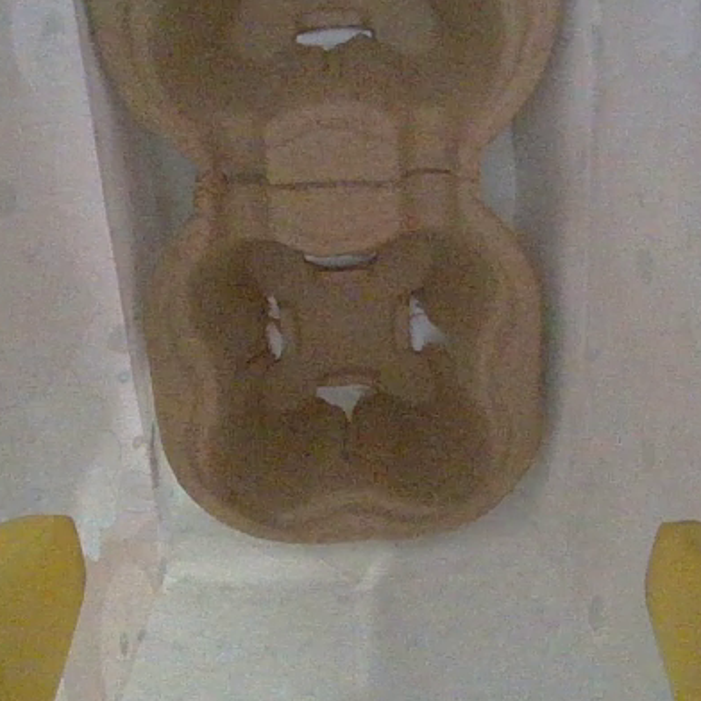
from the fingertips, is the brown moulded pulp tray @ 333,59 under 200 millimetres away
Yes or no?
yes
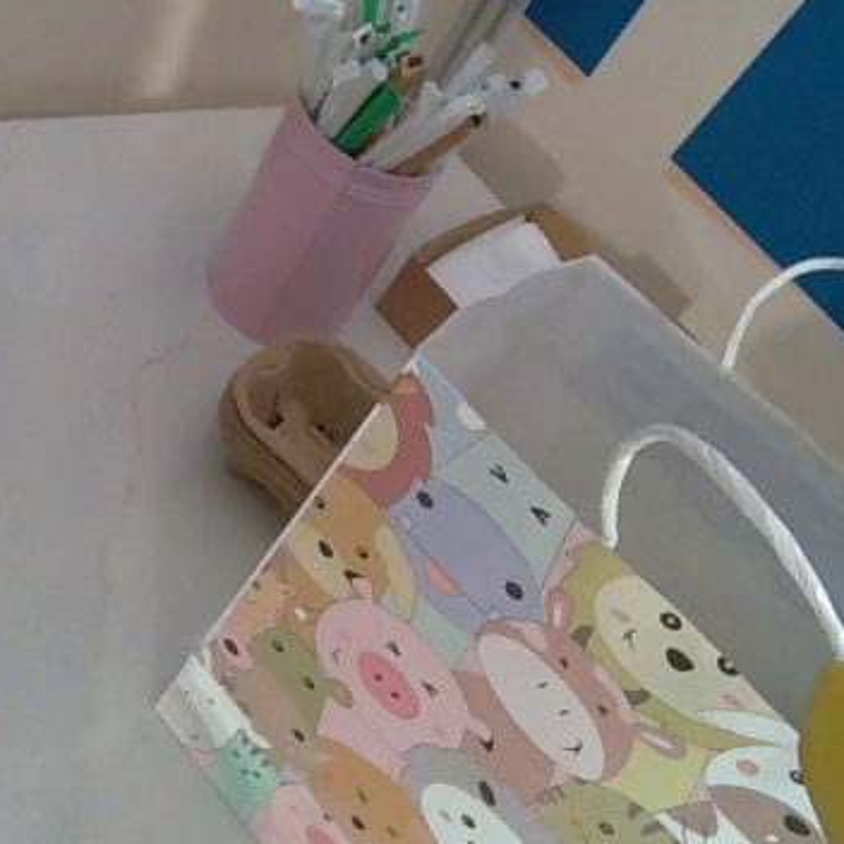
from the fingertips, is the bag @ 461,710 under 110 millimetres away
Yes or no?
no
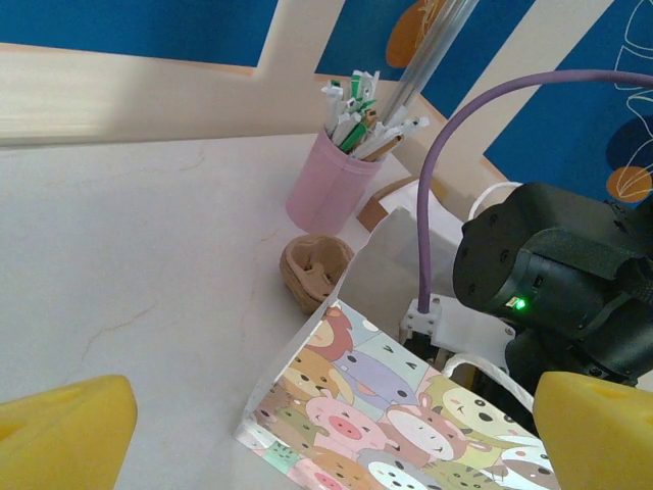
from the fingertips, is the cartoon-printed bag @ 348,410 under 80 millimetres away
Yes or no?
no
